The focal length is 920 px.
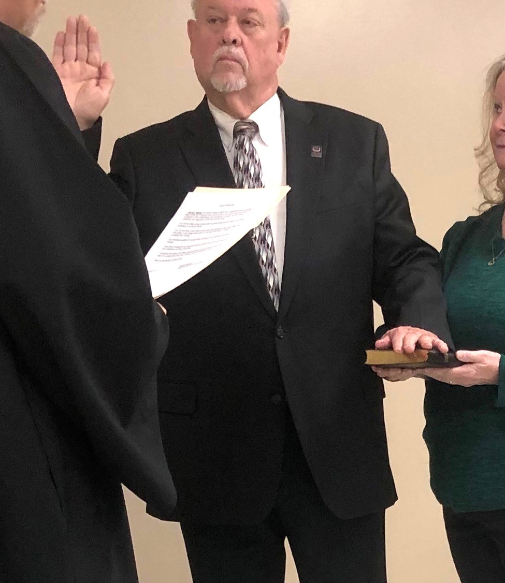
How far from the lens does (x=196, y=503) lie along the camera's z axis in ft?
5.96

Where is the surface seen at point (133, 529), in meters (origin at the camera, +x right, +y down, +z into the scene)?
(-0.33, 0.65, 2.54)

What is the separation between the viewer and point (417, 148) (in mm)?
2963

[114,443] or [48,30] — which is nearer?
[114,443]

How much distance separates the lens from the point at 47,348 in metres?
1.12

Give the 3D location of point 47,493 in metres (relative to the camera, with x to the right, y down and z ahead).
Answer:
(-0.25, 0.25, 1.14)

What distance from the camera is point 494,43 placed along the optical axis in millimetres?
3104

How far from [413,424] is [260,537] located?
1223mm

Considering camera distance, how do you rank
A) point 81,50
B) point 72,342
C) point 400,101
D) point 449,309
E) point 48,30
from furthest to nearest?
point 400,101 > point 48,30 > point 449,309 > point 81,50 > point 72,342

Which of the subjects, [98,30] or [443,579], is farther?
[443,579]

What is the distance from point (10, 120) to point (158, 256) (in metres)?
0.34

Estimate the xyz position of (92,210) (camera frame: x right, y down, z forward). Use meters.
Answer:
(-0.20, -0.10, 1.16)

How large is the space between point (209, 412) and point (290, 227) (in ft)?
1.34

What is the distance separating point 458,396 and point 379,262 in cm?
32

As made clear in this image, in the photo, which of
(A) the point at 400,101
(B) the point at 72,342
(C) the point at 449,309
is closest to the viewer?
(B) the point at 72,342

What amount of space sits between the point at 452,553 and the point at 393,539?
0.97m

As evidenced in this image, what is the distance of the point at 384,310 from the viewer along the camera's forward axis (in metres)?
1.96

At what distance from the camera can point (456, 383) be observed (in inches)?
70.7

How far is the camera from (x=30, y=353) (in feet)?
3.72

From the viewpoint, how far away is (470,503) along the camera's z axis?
1876 mm

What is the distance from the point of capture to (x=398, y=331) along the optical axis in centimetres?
172

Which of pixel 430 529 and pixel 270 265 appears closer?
pixel 270 265

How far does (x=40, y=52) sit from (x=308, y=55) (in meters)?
1.68
